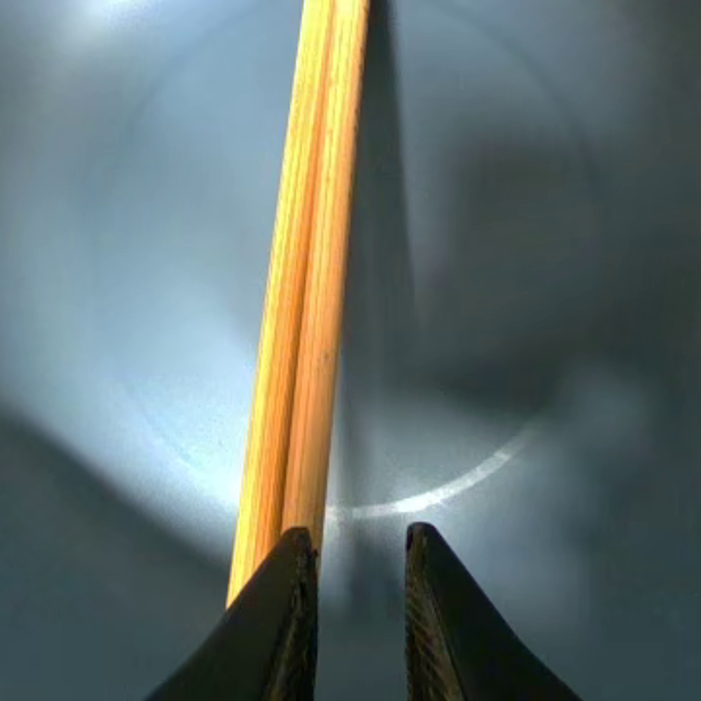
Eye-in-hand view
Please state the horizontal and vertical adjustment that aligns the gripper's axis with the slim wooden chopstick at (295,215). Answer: Left by 0.4 inches / up by 1.8 inches
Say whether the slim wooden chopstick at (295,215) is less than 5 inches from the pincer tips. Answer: Yep
